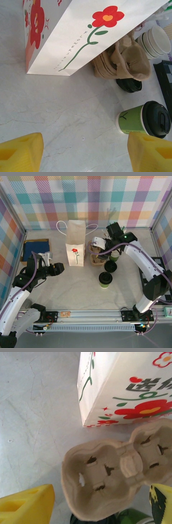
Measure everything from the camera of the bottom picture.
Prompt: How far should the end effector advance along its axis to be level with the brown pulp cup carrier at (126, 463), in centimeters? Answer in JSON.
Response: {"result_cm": 10.5}

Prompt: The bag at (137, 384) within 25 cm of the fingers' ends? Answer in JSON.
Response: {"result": true}

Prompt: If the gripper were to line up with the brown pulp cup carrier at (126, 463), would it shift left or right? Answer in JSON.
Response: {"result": "right"}

